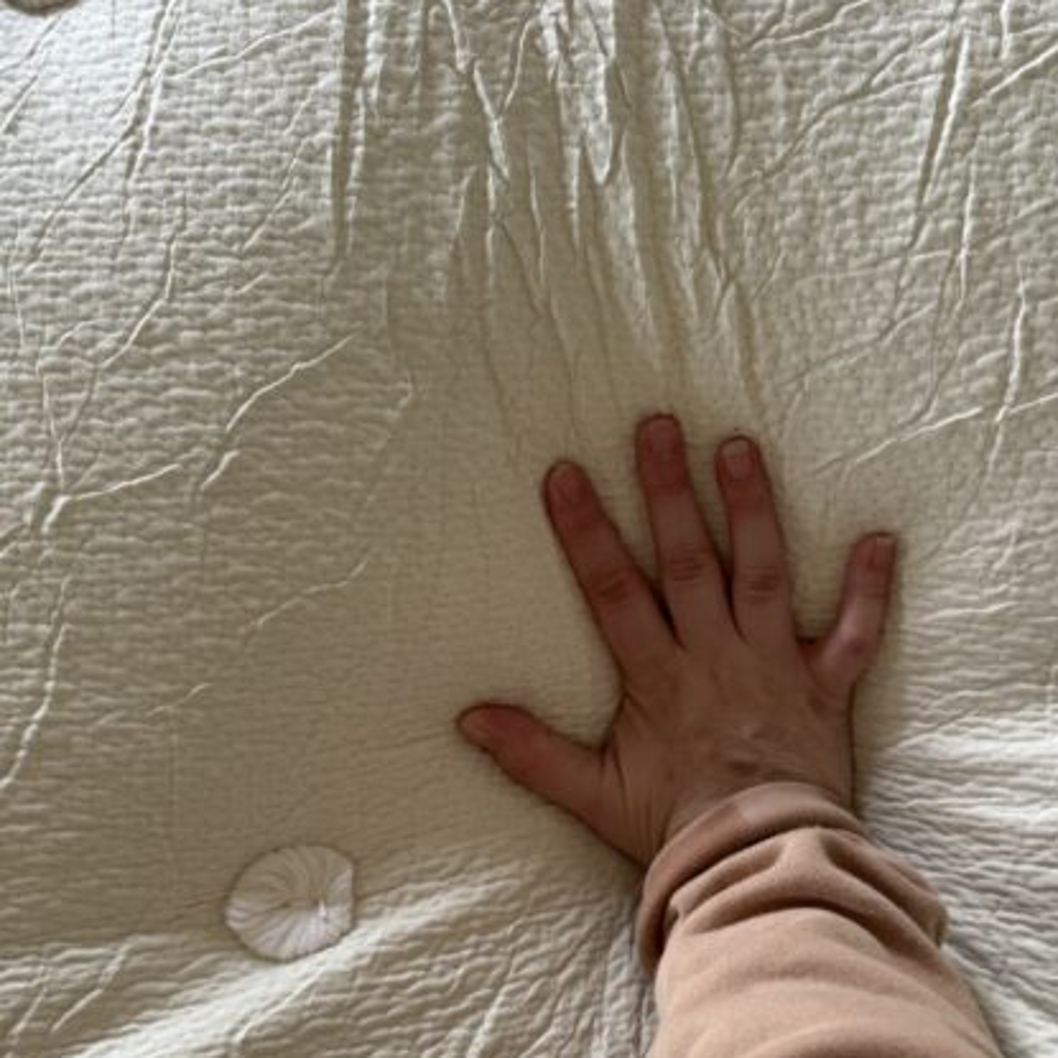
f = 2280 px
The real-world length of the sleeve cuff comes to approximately 93 millimeters.
